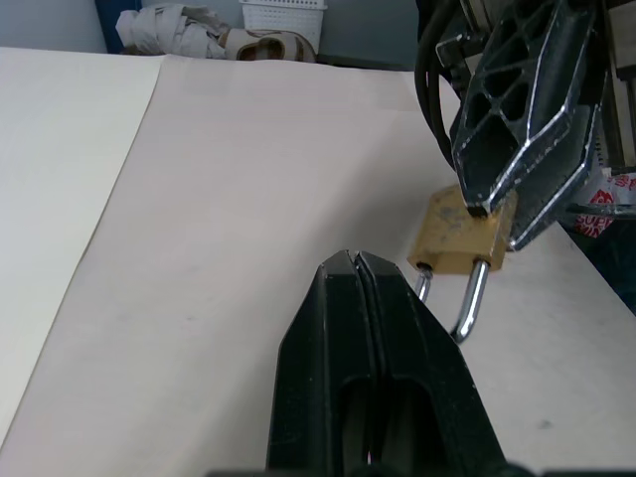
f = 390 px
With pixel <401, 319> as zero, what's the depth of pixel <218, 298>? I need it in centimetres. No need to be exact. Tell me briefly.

Roughly 18 cm farther from the camera.

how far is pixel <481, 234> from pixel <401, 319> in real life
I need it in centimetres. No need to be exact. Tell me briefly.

It's about 3 cm.

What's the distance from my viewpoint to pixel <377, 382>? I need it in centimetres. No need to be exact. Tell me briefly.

I'd estimate 6 cm.

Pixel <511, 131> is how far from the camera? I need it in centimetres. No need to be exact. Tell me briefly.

9 cm.

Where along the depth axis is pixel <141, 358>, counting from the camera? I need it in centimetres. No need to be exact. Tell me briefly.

Estimated at 22 cm.

